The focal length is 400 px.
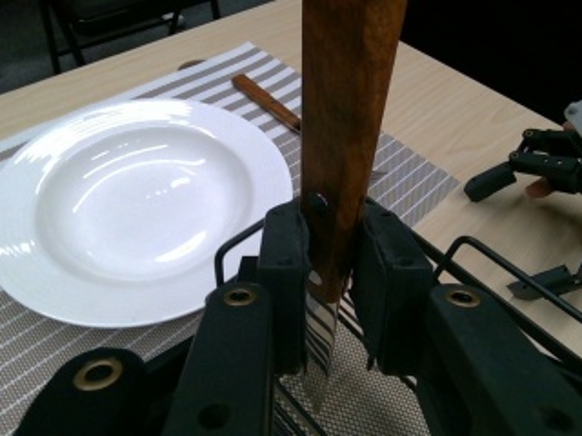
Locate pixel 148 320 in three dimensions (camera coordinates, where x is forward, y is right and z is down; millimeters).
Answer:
(222, -80, 58)

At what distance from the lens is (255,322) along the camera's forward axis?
2.54 inches

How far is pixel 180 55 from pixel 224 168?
0.688 feet

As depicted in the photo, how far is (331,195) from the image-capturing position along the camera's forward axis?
0.290ft

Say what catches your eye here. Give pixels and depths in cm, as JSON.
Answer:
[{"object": "wooden-handled knife", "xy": [344, 137], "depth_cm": 7.6}, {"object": "round white plate", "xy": [130, 204], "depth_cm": 30.6}]

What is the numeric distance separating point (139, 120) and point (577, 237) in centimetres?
38.0

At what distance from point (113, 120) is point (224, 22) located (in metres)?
0.26

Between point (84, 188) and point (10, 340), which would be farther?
point (84, 188)

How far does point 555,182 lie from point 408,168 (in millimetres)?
118

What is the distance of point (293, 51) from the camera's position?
18.62 inches

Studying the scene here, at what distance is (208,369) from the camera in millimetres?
55

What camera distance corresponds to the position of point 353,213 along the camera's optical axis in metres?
0.09

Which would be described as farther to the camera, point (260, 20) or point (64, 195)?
point (260, 20)

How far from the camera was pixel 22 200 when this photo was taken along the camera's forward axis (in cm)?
27.5

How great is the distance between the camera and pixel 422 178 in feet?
1.17

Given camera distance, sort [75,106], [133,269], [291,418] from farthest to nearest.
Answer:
[75,106]
[133,269]
[291,418]

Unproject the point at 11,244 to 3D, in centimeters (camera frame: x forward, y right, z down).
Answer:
(25.2, -17.8, 1.7)

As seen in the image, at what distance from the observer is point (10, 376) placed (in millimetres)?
233
